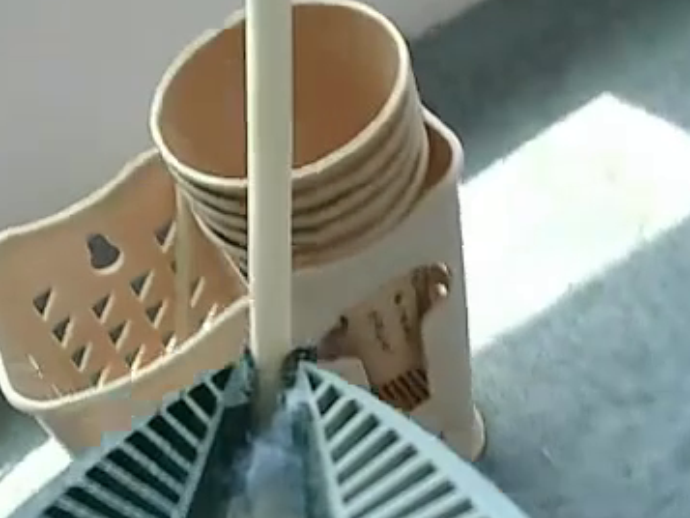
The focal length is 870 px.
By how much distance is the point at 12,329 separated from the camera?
0.929ft

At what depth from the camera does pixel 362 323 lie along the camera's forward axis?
283mm

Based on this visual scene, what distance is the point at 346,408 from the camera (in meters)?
0.118

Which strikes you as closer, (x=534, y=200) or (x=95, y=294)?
(x=95, y=294)

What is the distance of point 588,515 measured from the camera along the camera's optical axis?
1.154ft

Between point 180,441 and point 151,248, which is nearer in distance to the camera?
point 180,441

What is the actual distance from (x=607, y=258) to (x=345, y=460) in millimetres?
352

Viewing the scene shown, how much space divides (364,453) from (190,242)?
21.1 centimetres

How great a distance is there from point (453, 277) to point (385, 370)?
0.042 meters

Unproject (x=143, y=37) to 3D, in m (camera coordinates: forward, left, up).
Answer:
(0.443, 0.104, 0.114)

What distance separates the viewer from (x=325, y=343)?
277mm

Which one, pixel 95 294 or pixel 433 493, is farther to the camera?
pixel 95 294

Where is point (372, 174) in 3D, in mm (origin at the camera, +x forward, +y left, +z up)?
(239, -7, 23)

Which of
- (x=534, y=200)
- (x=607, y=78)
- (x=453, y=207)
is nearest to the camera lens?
(x=453, y=207)

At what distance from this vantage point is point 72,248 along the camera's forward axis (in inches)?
11.28

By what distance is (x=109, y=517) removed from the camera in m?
0.098

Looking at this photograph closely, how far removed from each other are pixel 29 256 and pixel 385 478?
207 mm

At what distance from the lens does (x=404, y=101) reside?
0.240 meters

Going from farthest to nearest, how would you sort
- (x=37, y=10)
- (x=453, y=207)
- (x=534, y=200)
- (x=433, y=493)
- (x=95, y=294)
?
(x=534, y=200) > (x=37, y=10) > (x=95, y=294) > (x=453, y=207) > (x=433, y=493)

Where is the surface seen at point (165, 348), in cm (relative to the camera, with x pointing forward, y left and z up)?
(33.9, 7.1, -3.5)

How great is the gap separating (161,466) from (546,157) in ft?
1.329

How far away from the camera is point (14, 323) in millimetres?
283

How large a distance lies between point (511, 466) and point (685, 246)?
14.5cm
